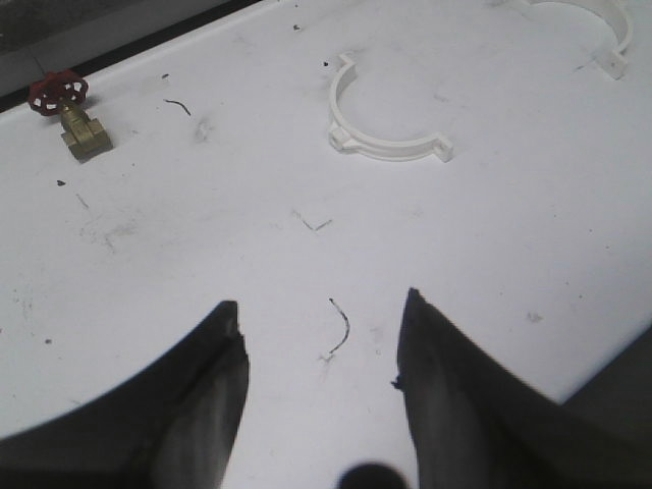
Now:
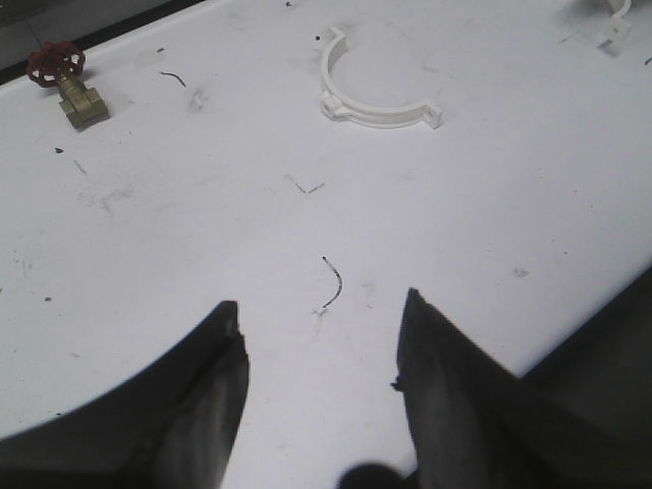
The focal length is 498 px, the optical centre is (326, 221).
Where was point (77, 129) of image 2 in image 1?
[80, 161]
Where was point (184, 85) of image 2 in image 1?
[189, 113]
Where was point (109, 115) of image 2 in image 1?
[112, 146]
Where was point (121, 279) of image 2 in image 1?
[123, 321]
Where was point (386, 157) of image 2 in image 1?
[395, 192]
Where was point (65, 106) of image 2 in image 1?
[67, 138]
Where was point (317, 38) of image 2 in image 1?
[325, 64]
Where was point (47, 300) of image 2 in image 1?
[47, 342]
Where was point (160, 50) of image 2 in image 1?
[164, 76]
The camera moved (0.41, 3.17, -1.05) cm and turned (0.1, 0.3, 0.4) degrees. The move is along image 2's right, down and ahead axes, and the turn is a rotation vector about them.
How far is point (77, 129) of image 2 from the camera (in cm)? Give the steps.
Match in image 1: (80, 161)
Lens distortion: small
Corrected for the turn = (80, 161) rotated by (-0.1, -0.3, -0.4) degrees = (76, 163)
Shift in y = 163 - 129 = 34 px
Pixels from centre = 163 - 221 = -58 px
Depth = (focal length * move down - pixels from centre * move ahead) / shift = (498 * 3.17 - (-58) * (-1.05)) / 34 = (1578.66 - 60.9) / 34 = 1517.76 / 34 = 44.6 cm
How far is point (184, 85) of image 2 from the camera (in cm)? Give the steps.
Match in image 1: (189, 113)
Lens distortion: small
Corrected for the turn = (189, 113) rotated by (-0.1, -0.3, -0.4) degrees = (185, 115)
Shift in y = 115 - 85 = 30 px
Pixels from centre = 115 - 221 = -106 px
Depth = (focal length * move down - pixels from centre * move ahead) / shift = (498 * 3.17 - (-106) * (-1.05)) / 30 = (1578.66 - 111.3) / 30 = 1467.36 / 30 = 48.9 cm
